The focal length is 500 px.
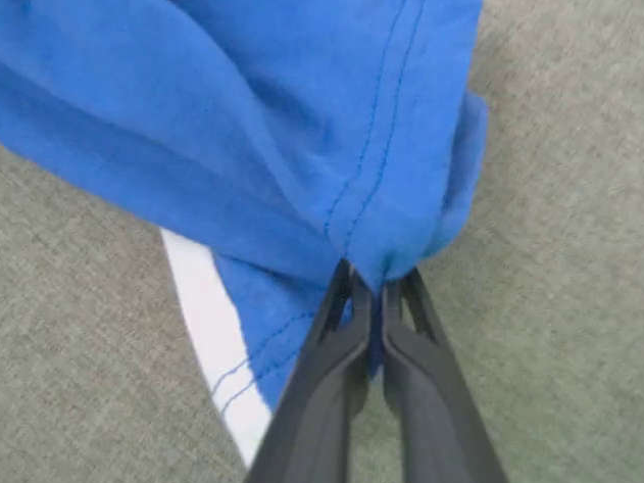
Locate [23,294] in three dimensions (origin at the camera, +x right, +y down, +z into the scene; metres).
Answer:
(-0.082, 0.014, 0.149)

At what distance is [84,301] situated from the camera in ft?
0.480

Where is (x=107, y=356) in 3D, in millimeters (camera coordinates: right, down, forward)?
(-57, 31, 144)

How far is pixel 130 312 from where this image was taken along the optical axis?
144mm

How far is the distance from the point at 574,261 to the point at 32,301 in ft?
0.492

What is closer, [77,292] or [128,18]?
[128,18]

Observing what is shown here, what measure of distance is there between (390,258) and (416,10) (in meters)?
0.072

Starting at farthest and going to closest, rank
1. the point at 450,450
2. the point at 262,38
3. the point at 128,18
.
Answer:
the point at 262,38, the point at 128,18, the point at 450,450

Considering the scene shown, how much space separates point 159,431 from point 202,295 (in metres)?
0.037

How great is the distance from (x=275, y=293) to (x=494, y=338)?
0.059 m

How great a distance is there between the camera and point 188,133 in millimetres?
119

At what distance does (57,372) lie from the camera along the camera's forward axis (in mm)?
145

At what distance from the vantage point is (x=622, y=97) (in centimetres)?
14.4

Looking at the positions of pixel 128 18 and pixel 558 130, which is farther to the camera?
pixel 558 130

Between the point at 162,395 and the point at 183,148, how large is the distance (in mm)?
65

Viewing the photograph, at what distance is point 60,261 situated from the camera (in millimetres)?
149

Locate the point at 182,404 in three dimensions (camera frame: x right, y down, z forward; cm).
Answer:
(-3.6, 4.2, 13.9)

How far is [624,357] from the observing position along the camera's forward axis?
129 mm

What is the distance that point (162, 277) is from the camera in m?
0.145

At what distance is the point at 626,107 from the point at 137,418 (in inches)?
6.50

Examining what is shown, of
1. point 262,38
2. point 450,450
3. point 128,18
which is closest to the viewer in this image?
point 450,450

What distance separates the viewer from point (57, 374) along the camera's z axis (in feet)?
0.476
